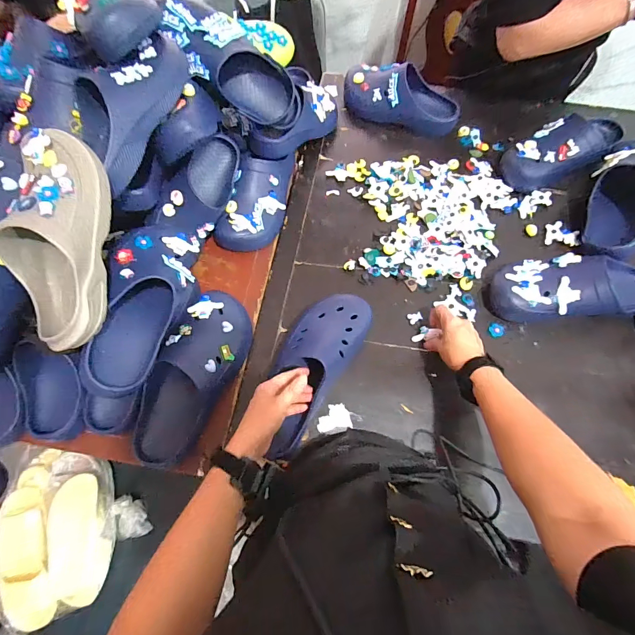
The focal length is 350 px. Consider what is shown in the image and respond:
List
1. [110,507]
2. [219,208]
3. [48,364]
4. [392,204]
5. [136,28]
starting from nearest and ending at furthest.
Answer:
[136,28] < [48,364] < [219,208] < [392,204] < [110,507]

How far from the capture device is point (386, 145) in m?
0.810

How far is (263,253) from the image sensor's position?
723 mm

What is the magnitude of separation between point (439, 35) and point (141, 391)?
1.479m

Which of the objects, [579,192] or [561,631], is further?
[579,192]

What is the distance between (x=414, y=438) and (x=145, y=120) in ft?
2.142

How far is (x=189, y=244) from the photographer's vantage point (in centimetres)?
60.4

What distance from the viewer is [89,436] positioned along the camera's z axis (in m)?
0.586

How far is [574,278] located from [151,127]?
0.728m

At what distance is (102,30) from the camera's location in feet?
1.624

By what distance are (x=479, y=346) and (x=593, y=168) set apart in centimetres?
52.7

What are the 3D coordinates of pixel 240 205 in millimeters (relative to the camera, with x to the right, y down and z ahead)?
(-151, -218, 686)

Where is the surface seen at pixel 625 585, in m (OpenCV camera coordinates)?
(0.241, 0.210, 0.276)

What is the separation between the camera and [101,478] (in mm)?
856

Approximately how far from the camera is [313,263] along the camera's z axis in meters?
0.709

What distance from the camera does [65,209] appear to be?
43.1cm

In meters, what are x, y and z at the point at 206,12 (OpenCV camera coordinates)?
(-0.190, -0.526, 0.606)

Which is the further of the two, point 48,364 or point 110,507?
point 110,507

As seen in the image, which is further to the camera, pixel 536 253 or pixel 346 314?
pixel 536 253

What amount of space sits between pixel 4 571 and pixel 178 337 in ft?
2.425

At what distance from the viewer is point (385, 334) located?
0.670 metres

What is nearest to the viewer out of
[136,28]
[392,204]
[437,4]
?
[136,28]

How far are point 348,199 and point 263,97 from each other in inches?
10.05
